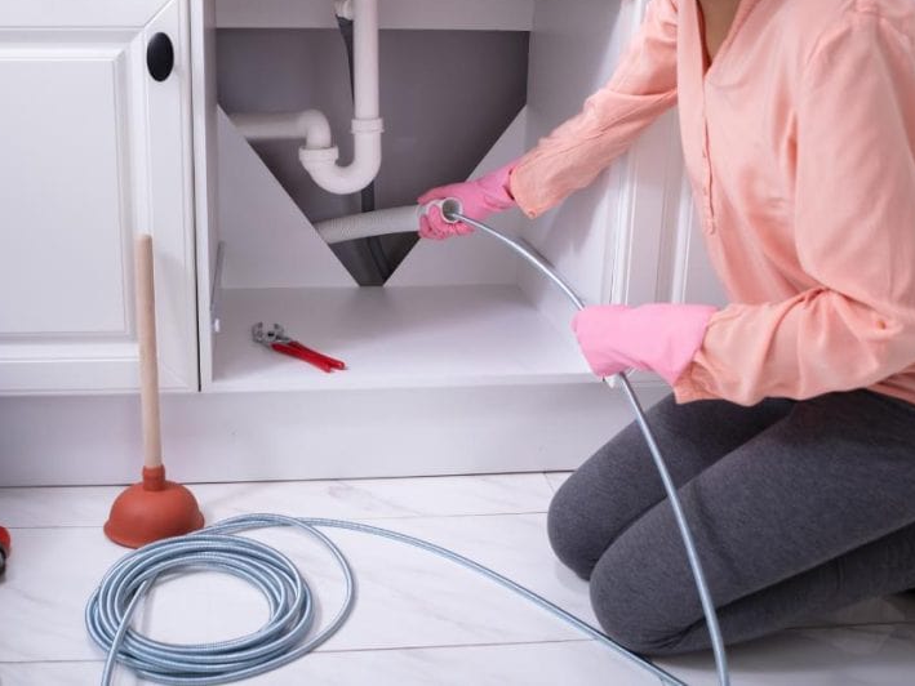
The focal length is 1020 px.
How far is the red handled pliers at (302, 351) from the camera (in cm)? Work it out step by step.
Opposite edges: (253, 325), (343, 370)
Real size across the view ≈ 15.1 cm
Size in the image = √((343 - 253)² + (370 - 325)²) = 101 px
Depth = focal length × real size / size in the image = 1020 × 15.1 / 101 = 152.5 cm
